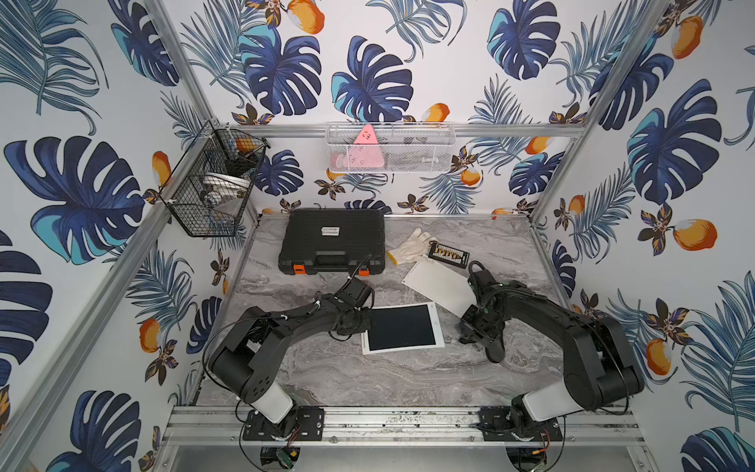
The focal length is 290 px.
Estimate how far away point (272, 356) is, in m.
0.46
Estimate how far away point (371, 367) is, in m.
0.85
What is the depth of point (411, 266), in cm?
108.0
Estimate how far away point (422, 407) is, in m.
0.79
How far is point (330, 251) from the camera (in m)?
1.02
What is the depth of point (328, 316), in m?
0.61
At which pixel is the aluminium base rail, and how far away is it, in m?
(216, 424), 0.771 m
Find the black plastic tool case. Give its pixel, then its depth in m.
(320, 242), 1.077 m
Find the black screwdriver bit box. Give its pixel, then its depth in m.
(458, 258), 1.088 m
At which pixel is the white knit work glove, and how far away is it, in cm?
(417, 245), 114.0 cm
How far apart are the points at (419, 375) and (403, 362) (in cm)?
5.8
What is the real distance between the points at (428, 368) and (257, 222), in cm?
89.9
